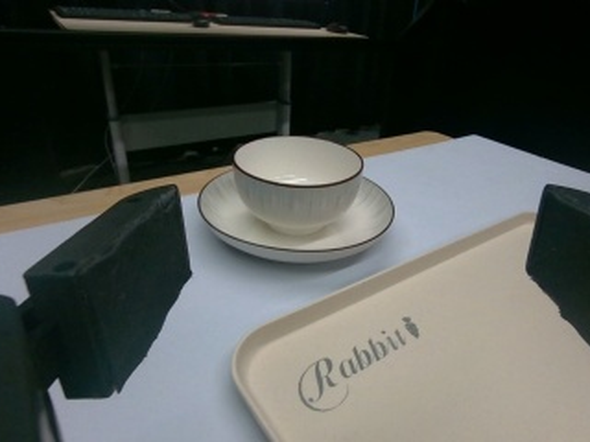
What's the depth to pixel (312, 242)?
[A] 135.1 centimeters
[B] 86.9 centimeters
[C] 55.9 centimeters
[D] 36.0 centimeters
D
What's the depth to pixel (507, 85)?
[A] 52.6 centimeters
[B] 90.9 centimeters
B
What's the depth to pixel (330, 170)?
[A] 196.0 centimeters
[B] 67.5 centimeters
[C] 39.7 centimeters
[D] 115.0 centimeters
C
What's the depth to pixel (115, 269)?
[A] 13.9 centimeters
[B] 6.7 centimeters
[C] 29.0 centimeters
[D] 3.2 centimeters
B
